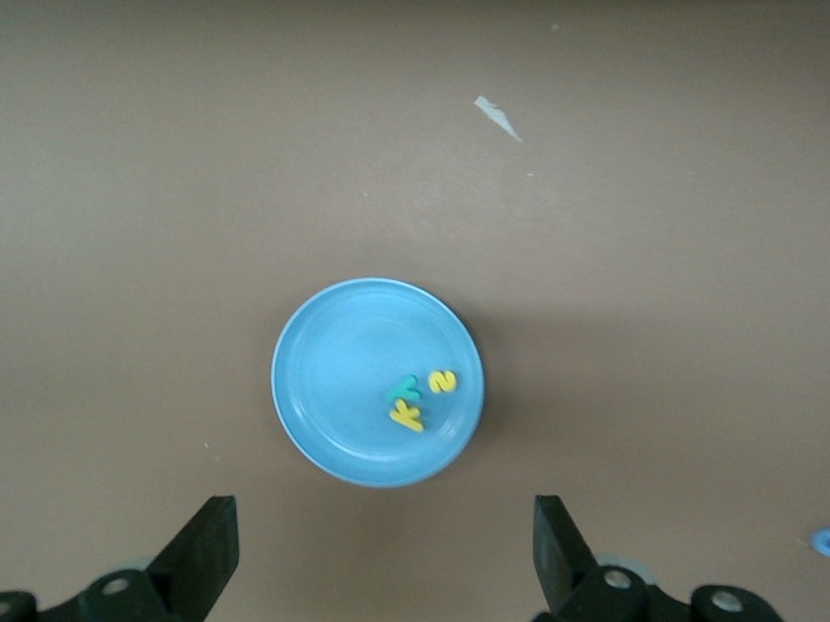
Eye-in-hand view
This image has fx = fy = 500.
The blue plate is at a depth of 47.6 centimetres.
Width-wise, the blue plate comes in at 19.7 centimetres.
